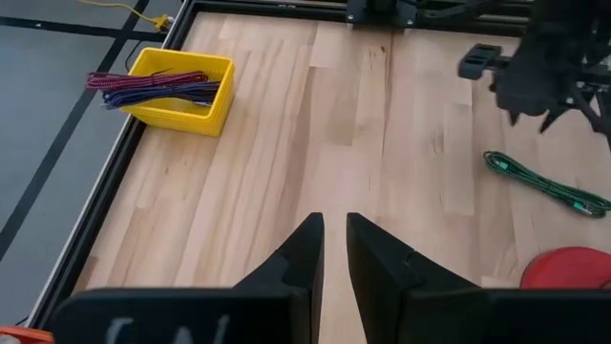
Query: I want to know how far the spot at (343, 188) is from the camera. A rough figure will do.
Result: 45 cm
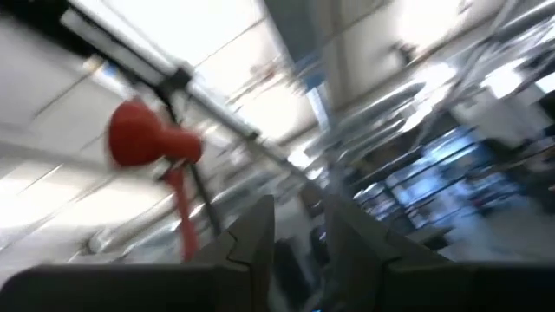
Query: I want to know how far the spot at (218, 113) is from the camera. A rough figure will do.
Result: 176 cm
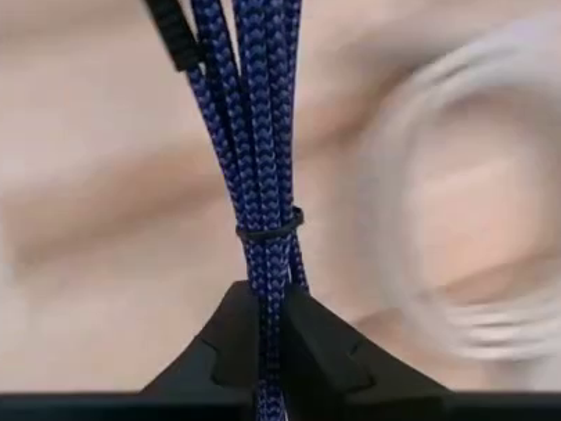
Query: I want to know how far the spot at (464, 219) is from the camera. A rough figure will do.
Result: 23 cm
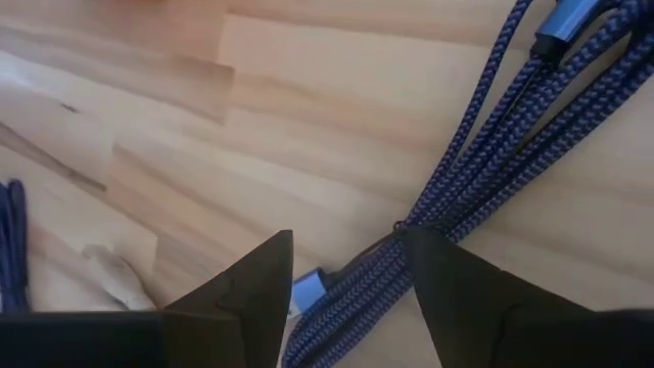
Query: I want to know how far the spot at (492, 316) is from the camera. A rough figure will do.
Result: 6 cm
